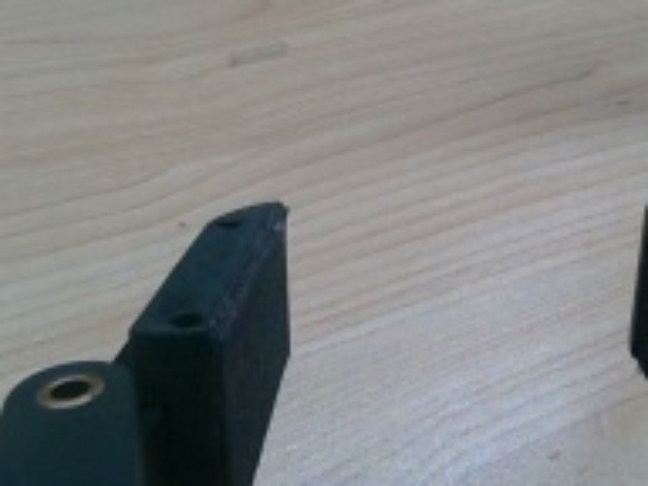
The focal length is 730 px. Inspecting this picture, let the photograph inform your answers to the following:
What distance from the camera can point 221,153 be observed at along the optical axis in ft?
0.74

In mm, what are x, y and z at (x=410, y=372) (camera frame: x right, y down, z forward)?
(20, 29, 165)

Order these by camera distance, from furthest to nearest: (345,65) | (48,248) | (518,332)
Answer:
(345,65) > (48,248) > (518,332)

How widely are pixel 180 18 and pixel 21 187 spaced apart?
106 millimetres

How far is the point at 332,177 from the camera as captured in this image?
21.6 centimetres

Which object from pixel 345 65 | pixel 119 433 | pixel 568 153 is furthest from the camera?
pixel 345 65

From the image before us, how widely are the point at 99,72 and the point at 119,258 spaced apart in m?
0.09

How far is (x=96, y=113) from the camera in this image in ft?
0.79

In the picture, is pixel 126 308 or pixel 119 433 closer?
pixel 119 433

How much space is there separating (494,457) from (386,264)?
5.9 cm

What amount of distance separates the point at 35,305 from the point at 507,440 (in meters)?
0.12

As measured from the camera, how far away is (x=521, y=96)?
24.7 cm

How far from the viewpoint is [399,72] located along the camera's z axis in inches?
10.17

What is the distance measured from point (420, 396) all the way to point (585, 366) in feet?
0.13

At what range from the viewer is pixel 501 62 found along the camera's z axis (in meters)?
0.26

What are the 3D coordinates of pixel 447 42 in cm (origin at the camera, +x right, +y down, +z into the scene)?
(4.8, -7.7, 27.5)

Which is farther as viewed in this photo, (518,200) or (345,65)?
(345,65)

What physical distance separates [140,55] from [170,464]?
8.56 inches

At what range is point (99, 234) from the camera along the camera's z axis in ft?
0.65

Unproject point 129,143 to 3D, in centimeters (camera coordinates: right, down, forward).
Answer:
(-5.9, -3.1, 22.8)

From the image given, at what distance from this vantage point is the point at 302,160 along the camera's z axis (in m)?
0.22

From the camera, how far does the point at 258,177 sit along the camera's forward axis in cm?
21.6

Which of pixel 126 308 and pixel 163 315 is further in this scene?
pixel 126 308
